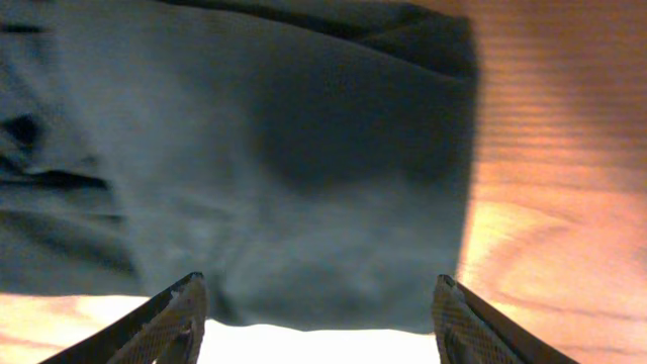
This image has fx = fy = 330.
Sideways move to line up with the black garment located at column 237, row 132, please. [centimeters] That's 4 cm left.
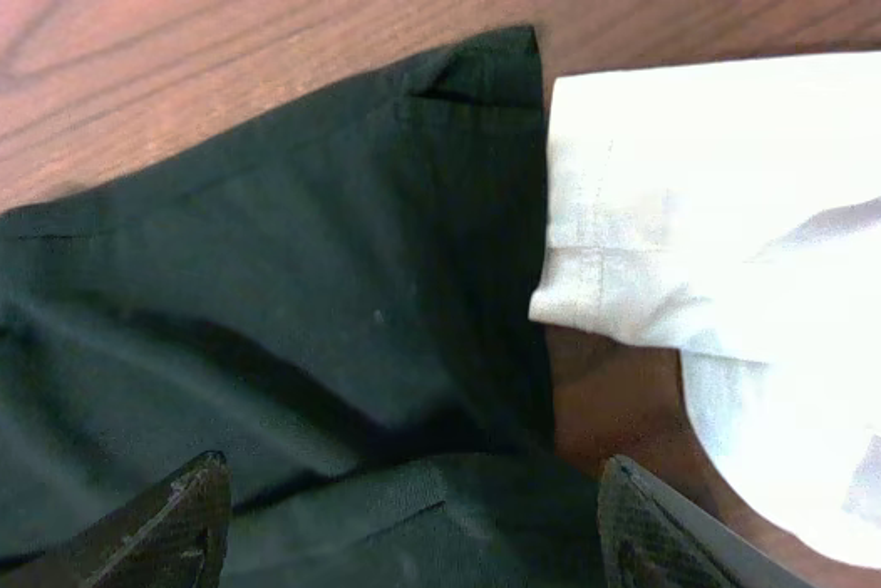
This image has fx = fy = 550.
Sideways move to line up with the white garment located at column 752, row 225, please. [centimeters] That's 9 cm right.
